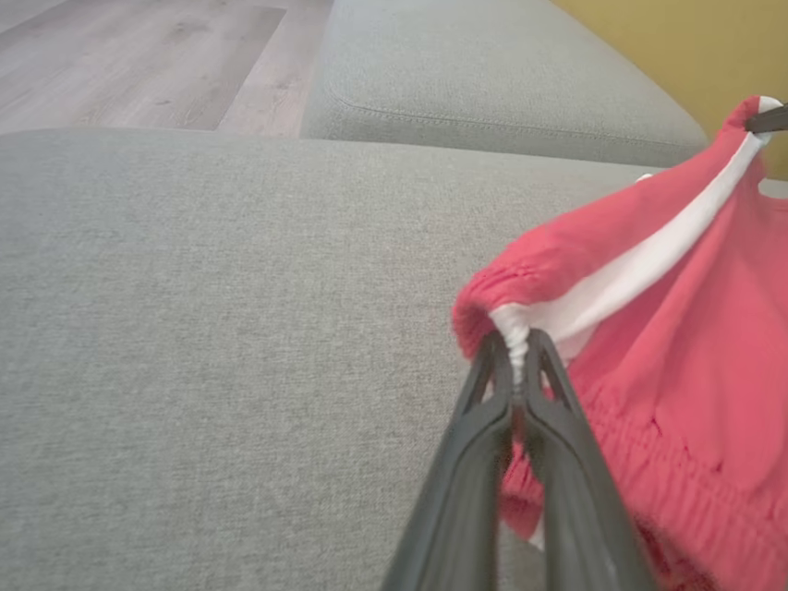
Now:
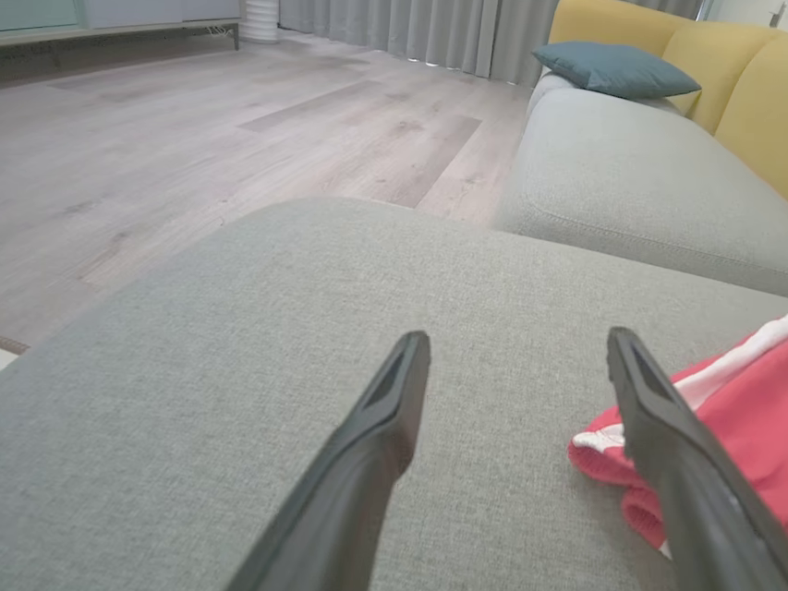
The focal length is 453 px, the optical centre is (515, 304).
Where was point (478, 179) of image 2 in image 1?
[294, 83]
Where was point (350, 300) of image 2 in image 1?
[21, 286]
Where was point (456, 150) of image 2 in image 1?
[259, 50]
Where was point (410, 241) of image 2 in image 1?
[134, 173]
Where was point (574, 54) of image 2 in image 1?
out of view
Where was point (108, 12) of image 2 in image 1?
out of view
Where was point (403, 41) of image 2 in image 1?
out of view
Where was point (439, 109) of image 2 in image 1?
[227, 1]
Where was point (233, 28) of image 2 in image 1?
out of view
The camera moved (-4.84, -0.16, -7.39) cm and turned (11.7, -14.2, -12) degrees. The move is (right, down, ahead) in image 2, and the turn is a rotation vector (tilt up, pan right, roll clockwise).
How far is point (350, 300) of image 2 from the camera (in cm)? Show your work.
Same point in image 1: (21, 286)
Lens distortion: too large to triangulate
Depth by eye ≈ 30.8 cm
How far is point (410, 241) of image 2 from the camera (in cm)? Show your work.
Same point in image 1: (134, 173)
Lens distortion: too large to triangulate
Depth by eye ≈ 39.7 cm
